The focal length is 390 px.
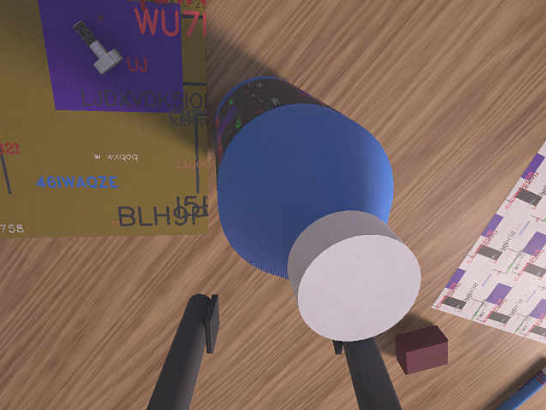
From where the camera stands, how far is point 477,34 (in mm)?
248

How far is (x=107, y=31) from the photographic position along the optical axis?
206 millimetres

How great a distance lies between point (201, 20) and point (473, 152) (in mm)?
205

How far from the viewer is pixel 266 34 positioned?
22.9 centimetres

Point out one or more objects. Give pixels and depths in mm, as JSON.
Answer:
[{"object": "bolt", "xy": [98, 49], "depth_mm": 200}, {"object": "block", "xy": [421, 349], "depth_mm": 324}, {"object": "book", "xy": [74, 118], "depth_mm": 220}, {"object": "bottle", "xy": [301, 184], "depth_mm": 110}]

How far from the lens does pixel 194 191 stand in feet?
0.82

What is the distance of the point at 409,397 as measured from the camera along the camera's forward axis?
0.38 meters

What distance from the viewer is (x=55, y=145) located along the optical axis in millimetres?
225

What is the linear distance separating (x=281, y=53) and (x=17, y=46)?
14.3 centimetres

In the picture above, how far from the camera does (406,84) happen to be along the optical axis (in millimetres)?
254

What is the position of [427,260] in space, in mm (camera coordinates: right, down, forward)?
(124, 45, 313)

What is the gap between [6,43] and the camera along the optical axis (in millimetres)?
201

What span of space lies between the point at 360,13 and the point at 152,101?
0.438ft

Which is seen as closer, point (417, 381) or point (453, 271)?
point (453, 271)

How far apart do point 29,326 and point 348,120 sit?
281 millimetres

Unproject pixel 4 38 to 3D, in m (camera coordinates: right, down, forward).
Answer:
(-0.139, -0.086, 0.200)
